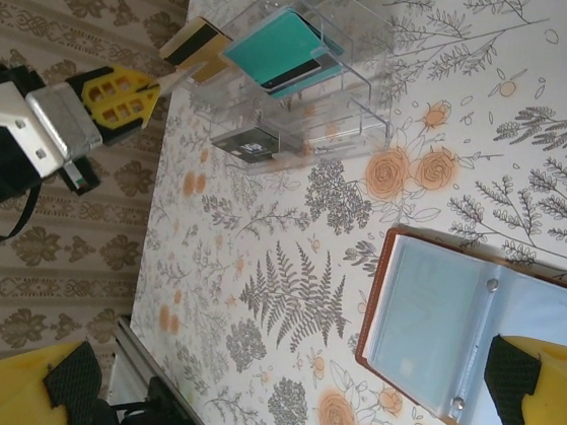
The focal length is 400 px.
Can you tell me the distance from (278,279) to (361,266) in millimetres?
106

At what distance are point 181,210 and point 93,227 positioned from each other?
0.224 metres

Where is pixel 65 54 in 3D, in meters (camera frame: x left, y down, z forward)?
(0.361, -0.262, 0.650)

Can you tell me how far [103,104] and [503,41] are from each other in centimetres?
27.4

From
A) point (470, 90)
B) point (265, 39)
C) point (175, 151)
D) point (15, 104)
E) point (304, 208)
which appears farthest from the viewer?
point (175, 151)

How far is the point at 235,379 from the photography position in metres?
0.424

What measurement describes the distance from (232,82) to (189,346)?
13.37 inches

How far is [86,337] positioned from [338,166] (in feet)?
2.053

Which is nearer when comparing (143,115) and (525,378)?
(525,378)

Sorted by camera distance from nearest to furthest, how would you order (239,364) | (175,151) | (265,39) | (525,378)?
1. (525,378)
2. (265,39)
3. (239,364)
4. (175,151)

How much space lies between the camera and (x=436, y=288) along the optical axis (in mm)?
242

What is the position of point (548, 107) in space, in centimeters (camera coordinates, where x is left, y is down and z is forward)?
(-14.7, -5.9, 21.5)

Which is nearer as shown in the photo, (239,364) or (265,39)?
(265,39)

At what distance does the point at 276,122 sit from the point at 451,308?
0.216m

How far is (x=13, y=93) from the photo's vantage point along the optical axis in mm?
225

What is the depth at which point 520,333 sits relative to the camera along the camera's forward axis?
0.666ft

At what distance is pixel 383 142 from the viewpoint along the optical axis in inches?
12.00

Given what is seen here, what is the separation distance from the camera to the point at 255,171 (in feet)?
1.463

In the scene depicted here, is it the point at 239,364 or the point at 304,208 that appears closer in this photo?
the point at 304,208

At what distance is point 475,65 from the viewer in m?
0.253

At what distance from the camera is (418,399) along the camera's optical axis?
245mm

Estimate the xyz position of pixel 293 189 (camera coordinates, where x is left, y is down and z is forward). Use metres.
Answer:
(-0.010, -0.023, 0.388)

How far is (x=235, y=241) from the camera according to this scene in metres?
0.459
